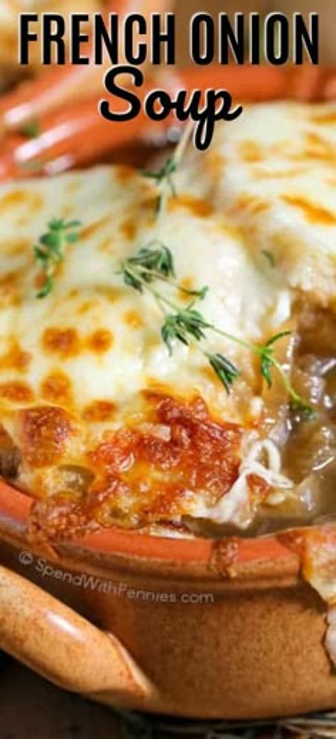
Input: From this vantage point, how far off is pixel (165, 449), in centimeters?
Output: ~44.7 cm
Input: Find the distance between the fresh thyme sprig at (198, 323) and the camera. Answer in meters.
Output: ~0.460 m
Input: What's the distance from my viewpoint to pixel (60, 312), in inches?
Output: ~18.6 in
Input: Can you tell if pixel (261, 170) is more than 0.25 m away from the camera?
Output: Yes
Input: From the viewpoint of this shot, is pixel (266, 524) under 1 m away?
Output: Yes
